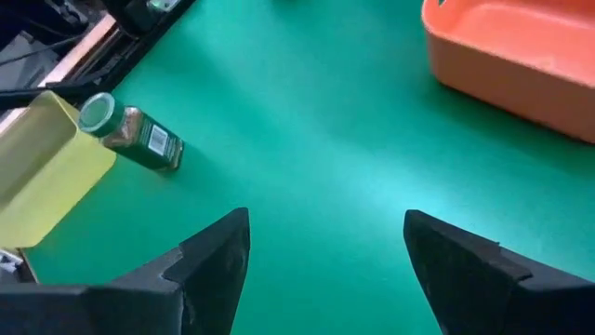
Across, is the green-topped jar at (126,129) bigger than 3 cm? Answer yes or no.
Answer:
yes
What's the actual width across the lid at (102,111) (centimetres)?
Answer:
I'd estimate 4.1 cm.
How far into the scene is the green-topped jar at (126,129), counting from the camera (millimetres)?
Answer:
Close to 303 mm.
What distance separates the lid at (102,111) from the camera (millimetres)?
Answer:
Looks like 289 mm.
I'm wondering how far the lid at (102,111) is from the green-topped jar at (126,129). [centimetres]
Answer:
Approximately 2.7 cm.
